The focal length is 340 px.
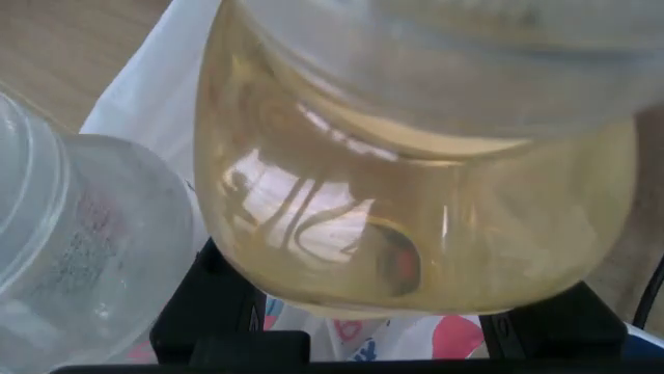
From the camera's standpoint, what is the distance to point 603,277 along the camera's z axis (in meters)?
0.186

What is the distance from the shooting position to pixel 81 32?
31.8 centimetres

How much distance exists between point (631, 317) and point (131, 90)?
0.902ft

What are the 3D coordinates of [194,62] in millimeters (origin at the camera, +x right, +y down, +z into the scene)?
(-69, -63, 171)

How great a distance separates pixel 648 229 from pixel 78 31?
0.480 metres

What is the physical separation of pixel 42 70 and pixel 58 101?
0.048 meters

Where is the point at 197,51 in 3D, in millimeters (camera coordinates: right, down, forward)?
(-67, -69, 171)

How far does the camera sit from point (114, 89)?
5.69 inches

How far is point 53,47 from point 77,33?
0.97 inches

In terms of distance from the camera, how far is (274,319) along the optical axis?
0.618 ft

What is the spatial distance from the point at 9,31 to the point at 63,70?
0.307 feet

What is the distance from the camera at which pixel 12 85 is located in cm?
29.6

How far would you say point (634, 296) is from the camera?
0.590 feet

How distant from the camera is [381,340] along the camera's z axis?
17.6 centimetres

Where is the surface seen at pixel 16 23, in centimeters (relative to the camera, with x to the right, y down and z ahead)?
(-31.3, -16.2, 33.2)

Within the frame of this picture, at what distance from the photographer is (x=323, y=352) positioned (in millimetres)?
181

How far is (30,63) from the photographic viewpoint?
1.004ft
